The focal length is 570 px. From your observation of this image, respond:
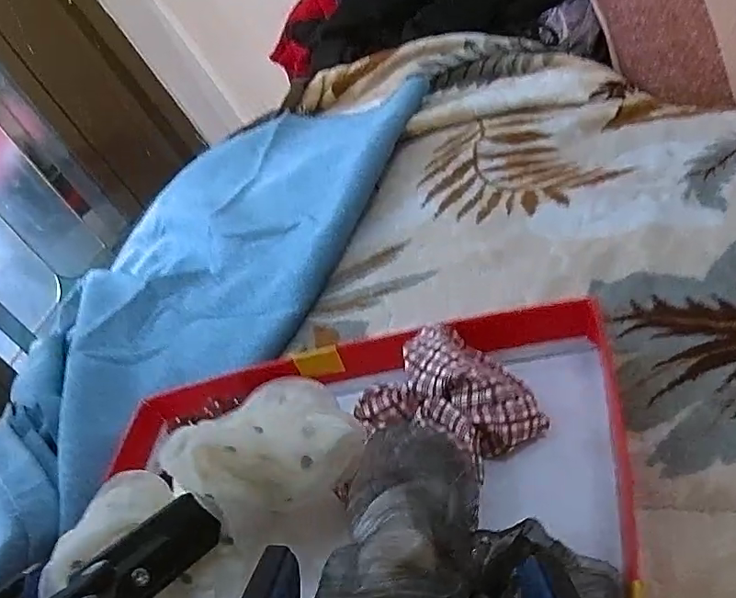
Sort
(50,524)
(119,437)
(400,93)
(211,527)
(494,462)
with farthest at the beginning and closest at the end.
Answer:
(400,93)
(119,437)
(50,524)
(494,462)
(211,527)

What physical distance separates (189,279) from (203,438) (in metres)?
0.35

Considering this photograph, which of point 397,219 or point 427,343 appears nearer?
point 427,343

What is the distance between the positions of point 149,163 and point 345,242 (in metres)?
0.80

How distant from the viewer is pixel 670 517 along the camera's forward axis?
0.539 ft

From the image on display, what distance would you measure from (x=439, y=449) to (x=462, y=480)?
10 mm

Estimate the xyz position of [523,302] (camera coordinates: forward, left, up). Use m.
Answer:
(0.284, -0.079, -0.001)

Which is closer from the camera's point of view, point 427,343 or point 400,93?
point 427,343

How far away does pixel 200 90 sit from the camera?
110.4cm

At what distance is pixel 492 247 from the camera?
333 millimetres

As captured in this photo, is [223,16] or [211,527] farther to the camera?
[223,16]

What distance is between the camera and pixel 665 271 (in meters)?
0.25

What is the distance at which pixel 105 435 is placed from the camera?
0.33m

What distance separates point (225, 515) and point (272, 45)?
1001 millimetres

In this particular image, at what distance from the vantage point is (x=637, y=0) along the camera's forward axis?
391 mm

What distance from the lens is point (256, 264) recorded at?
45.1 centimetres

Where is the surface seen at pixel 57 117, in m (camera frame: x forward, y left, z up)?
(0.902, 0.572, 0.364)

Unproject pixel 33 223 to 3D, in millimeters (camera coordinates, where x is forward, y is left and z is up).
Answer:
(884, 596, 163)

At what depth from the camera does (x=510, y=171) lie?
38.7 centimetres

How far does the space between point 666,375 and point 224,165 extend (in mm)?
512

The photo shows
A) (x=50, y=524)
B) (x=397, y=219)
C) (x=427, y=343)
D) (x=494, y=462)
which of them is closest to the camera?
(x=494, y=462)

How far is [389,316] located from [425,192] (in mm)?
125

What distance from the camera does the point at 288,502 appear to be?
16.3 cm
